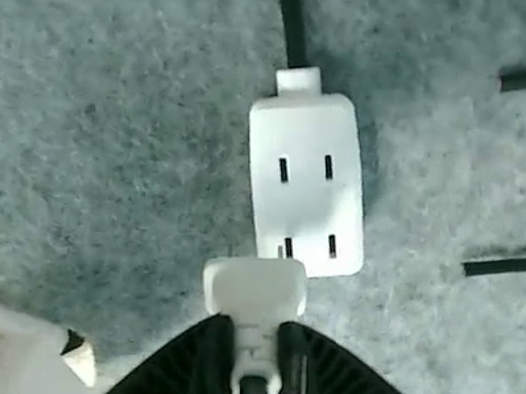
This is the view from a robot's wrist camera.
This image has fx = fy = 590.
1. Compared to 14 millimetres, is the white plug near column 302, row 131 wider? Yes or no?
Yes
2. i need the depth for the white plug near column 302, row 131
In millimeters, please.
160
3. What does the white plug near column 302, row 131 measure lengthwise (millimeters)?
59
